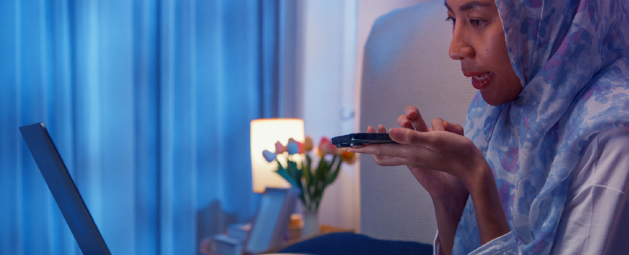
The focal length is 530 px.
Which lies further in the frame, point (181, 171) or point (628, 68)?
point (181, 171)

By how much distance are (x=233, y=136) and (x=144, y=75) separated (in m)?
0.49

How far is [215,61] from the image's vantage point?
8.37 ft

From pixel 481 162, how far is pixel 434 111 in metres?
0.62

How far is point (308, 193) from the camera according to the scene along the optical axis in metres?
2.28

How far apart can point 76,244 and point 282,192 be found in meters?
0.87

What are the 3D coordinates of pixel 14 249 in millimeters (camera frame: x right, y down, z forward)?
(-1148, 468, 2100)

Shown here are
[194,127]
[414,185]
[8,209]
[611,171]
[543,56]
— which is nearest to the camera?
[611,171]

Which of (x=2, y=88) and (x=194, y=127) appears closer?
(x=2, y=88)

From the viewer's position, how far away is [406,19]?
1.57m

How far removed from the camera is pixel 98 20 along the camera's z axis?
7.57 feet

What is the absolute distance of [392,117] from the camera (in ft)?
4.97

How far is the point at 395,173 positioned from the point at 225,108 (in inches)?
51.6

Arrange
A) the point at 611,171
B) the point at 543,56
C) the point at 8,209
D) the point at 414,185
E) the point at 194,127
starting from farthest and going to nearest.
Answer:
the point at 194,127
the point at 8,209
the point at 414,185
the point at 543,56
the point at 611,171

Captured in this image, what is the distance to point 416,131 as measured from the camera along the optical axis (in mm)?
719

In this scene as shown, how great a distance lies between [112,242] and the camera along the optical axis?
7.59ft

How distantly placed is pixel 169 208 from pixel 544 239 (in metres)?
1.93

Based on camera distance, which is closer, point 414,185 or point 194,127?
point 414,185

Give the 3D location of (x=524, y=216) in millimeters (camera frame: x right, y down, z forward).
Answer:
(342, 145, 850)

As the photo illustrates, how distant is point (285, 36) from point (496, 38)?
1934 millimetres

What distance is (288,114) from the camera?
9.10 feet

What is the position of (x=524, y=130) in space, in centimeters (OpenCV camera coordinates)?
(36, 1, 89)

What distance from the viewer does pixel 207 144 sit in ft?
8.33
